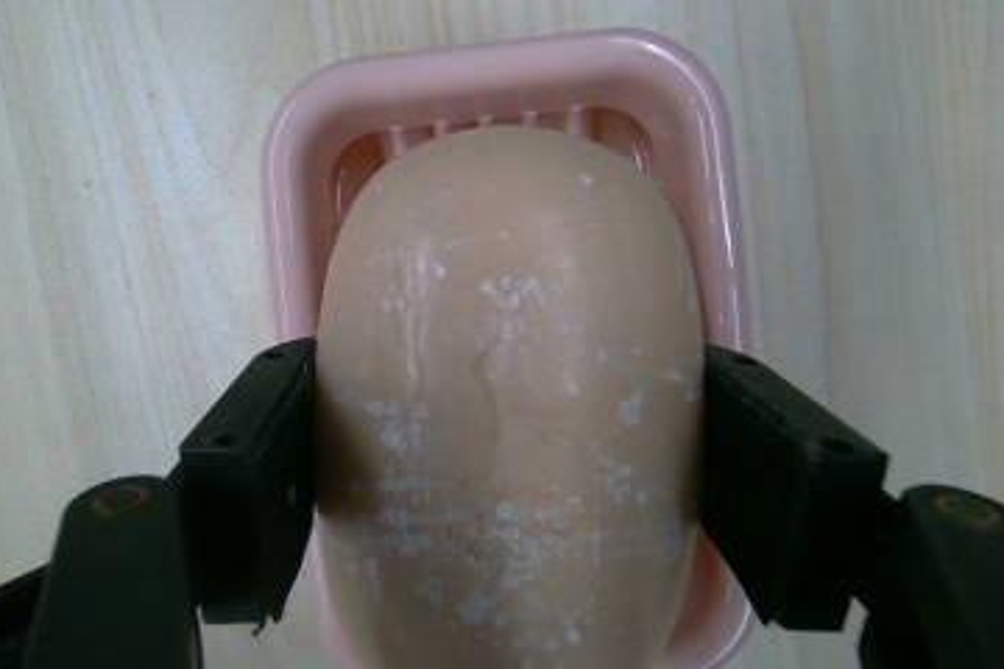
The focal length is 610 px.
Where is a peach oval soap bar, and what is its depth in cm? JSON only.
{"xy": [511, 341], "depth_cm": 7.0}
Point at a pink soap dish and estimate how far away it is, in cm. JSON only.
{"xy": [614, 87], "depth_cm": 10.9}
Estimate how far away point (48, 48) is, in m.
0.141
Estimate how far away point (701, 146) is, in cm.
10.7
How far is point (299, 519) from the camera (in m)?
0.079
